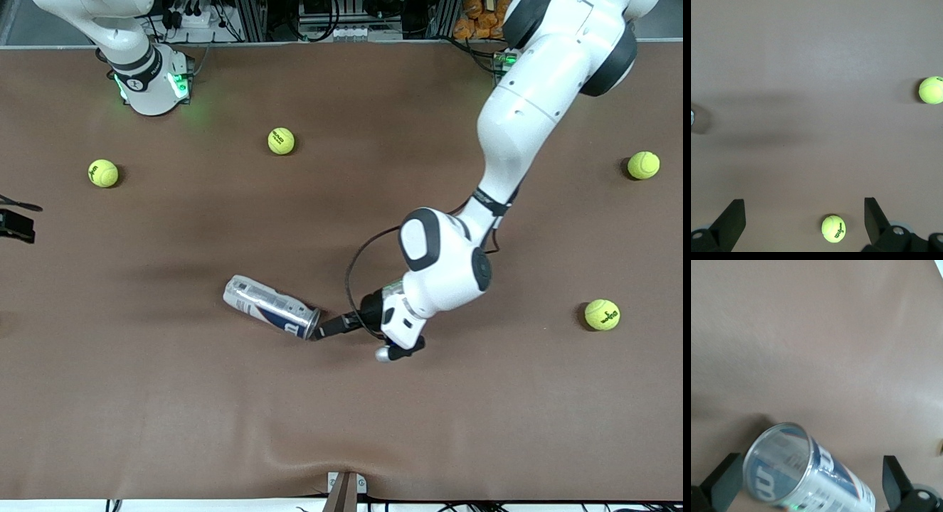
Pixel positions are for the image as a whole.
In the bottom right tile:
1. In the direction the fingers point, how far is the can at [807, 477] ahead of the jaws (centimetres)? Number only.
2.1
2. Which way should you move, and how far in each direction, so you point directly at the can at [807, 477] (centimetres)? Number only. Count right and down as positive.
[-0.5, +1.8]
